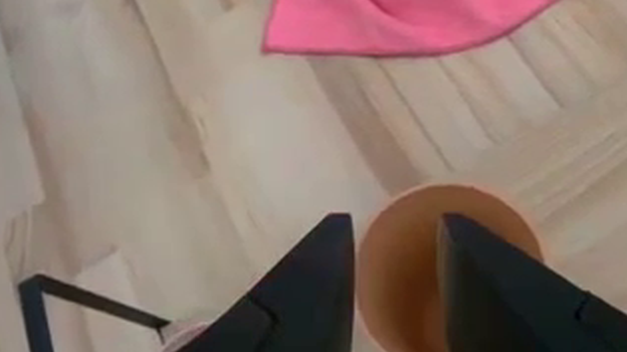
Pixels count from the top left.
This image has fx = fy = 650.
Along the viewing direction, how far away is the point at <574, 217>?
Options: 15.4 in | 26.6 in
15.4 in
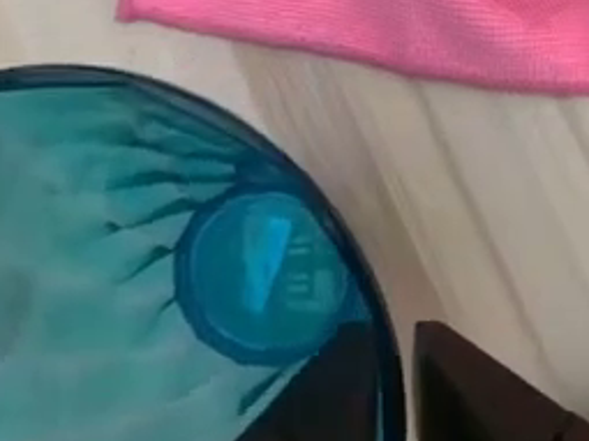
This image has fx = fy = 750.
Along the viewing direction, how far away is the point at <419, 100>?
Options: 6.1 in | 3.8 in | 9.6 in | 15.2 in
9.6 in
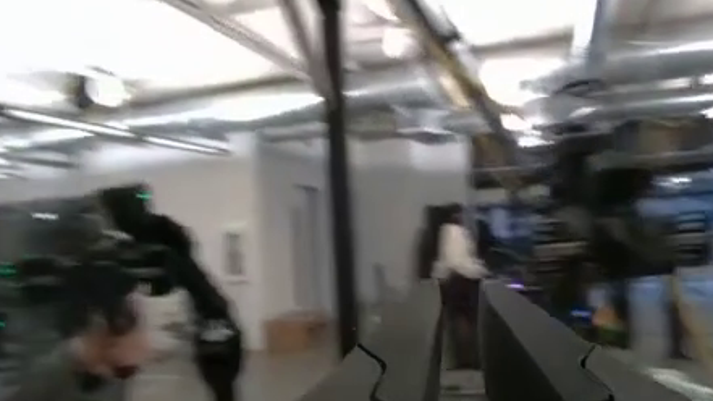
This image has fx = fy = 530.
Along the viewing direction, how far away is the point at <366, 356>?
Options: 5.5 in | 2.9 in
2.9 in
